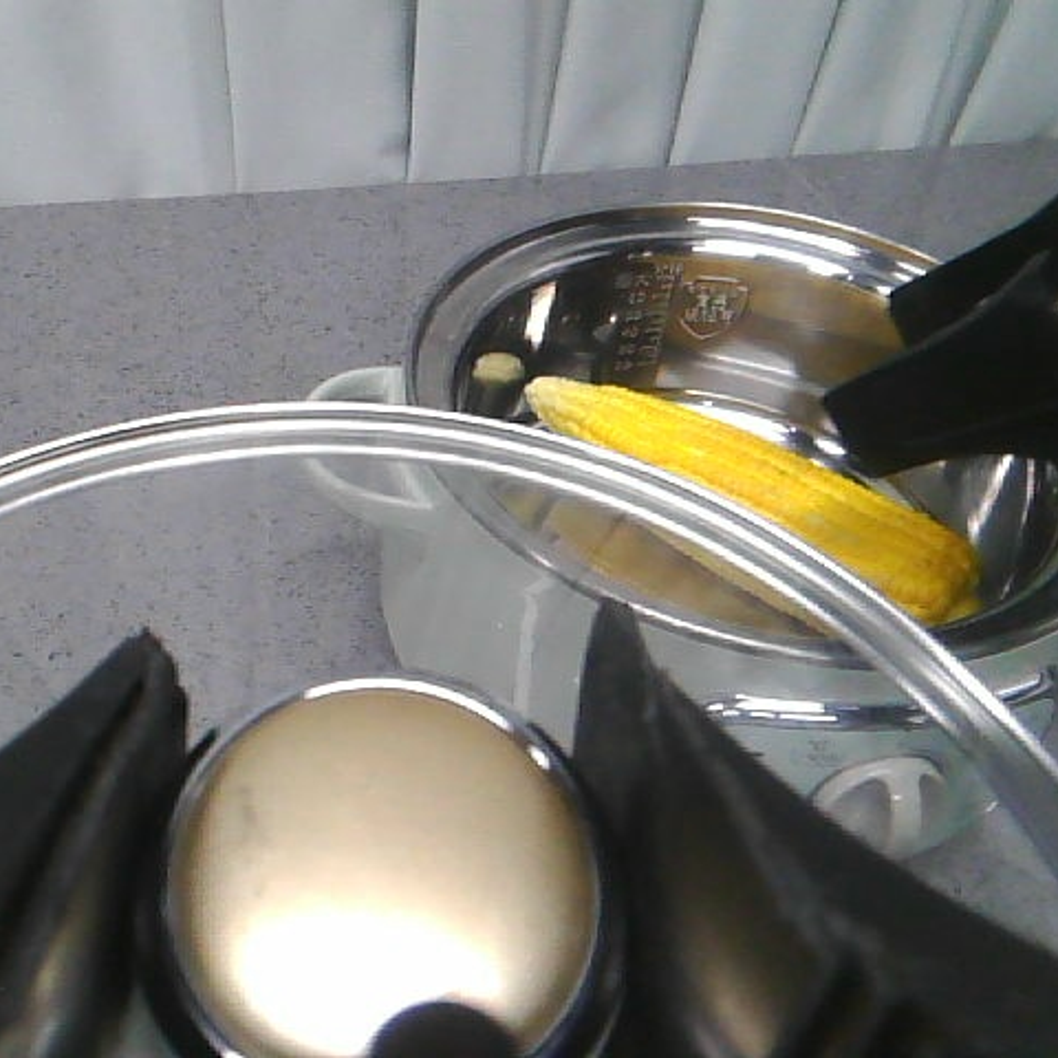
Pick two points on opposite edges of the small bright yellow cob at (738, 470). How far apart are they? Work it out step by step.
True size ≈ 17.5 cm
Opposite edges: (559, 377), (973, 593)
Size in the image = √((973 - 559)² + (593 - 377)²) = 467 px
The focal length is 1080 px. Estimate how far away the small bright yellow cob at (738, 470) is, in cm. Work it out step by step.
Distance = focal length × true size / size in the image = 1080 × 17.5 / 467 = 40.5 cm
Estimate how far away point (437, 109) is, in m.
0.70
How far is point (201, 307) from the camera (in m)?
0.63
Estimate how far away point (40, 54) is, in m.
0.64
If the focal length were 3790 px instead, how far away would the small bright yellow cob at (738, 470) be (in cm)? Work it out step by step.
Distance = focal length × true size / size in the image = 3790 × 17.5 / 467 = 142.0 cm
